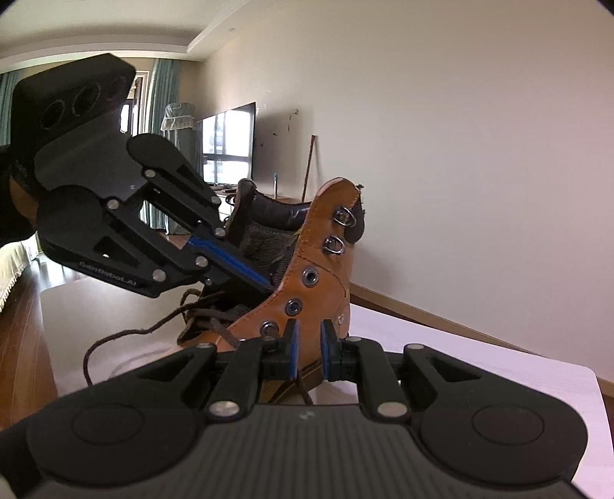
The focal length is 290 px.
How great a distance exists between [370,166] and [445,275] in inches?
29.74

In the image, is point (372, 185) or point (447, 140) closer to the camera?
point (447, 140)

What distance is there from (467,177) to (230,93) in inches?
94.19

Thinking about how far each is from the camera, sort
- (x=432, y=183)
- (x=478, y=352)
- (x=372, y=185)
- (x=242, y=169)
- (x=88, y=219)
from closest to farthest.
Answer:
(x=88, y=219) < (x=478, y=352) < (x=432, y=183) < (x=372, y=185) < (x=242, y=169)

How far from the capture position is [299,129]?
1.93m

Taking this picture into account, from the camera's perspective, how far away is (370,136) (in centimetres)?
155.0

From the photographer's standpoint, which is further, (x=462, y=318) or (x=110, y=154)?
(x=462, y=318)

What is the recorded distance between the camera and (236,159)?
7.695 ft

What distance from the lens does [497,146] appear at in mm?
1044

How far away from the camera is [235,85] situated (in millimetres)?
2383

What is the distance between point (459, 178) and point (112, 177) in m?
1.45

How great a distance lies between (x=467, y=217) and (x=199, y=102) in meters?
3.22

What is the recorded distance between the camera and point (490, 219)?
1.16 metres

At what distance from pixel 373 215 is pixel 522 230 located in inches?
34.24

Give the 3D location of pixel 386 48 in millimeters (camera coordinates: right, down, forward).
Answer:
(463, -1251, 1297)

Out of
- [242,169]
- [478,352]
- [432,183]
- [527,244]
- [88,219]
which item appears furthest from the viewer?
[242,169]

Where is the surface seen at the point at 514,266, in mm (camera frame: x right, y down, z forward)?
(982, 24, 1108)

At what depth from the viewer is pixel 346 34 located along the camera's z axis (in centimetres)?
144.2

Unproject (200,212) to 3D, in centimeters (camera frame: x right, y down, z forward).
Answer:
(-6.8, -3.1, 17.2)

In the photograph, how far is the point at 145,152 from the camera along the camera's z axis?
0.16 m

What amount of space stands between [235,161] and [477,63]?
2.03 meters

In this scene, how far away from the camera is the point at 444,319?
1.45m

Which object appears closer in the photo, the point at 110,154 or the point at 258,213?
the point at 110,154
